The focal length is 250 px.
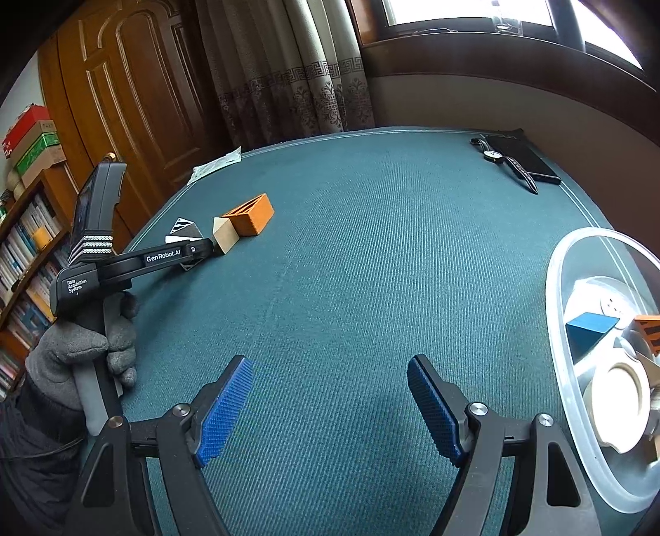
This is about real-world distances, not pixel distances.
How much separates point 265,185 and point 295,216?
0.129 metres

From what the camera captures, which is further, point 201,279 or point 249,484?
point 201,279

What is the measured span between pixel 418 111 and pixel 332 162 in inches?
15.12

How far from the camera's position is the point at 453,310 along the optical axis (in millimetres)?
154

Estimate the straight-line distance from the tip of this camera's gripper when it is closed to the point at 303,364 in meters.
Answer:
0.033

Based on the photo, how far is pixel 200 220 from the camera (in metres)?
0.339

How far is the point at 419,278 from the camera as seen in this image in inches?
7.00

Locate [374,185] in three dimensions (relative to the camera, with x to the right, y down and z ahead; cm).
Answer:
(5.2, -12.6, 28.3)

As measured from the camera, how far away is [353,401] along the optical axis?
13.3 cm

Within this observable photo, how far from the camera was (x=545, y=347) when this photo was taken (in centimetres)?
11.7

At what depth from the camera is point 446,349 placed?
5.45 inches

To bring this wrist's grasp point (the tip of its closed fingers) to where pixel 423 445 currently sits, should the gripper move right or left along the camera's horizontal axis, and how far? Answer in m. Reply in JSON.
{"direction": "right", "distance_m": 0.046}

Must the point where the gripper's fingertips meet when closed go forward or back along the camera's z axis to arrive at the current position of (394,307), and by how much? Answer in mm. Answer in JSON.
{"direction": "forward", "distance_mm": 38}

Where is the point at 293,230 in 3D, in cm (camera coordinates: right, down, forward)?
(-4.0, -6.2, 25.5)

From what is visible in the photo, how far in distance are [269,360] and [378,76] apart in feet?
2.480

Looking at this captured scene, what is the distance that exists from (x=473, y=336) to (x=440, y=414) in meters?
0.083

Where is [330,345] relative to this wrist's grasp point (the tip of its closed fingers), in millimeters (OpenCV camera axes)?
(-2, -1, 31)

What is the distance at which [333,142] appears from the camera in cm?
42.3

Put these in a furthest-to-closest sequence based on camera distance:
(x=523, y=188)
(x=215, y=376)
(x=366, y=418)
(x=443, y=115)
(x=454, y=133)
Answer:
(x=443, y=115) > (x=454, y=133) > (x=523, y=188) > (x=215, y=376) > (x=366, y=418)

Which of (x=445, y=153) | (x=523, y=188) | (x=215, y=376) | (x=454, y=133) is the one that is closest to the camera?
(x=215, y=376)

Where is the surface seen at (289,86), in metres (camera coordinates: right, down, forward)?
(-0.136, -0.663, 0.621)

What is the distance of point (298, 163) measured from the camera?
385mm

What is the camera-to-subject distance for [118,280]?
132 mm

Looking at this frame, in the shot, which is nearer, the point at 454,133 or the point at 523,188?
the point at 523,188

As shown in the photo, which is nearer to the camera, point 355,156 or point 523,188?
point 523,188

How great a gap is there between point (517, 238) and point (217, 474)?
29.3cm

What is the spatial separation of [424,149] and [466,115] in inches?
10.19
